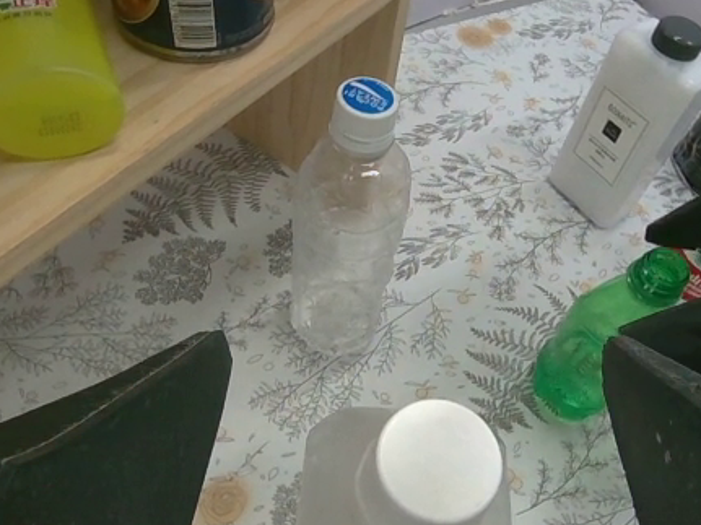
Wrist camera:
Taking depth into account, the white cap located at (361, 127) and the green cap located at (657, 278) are 178 mm apart.
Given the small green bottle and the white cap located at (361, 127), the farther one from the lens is the small green bottle.
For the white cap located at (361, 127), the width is 28 mm.
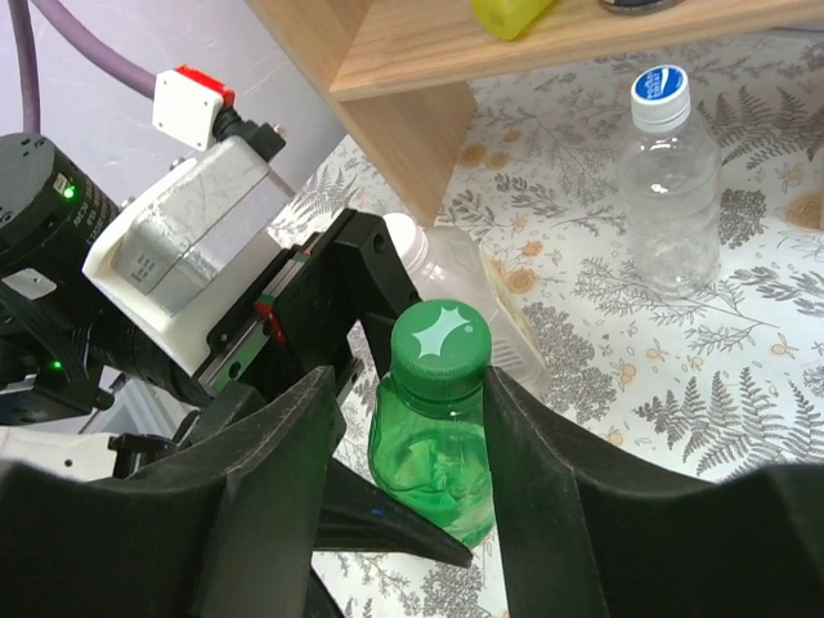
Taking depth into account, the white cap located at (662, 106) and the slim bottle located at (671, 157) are 37 mm apart.
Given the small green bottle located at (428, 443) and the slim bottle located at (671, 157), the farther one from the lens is the slim bottle.
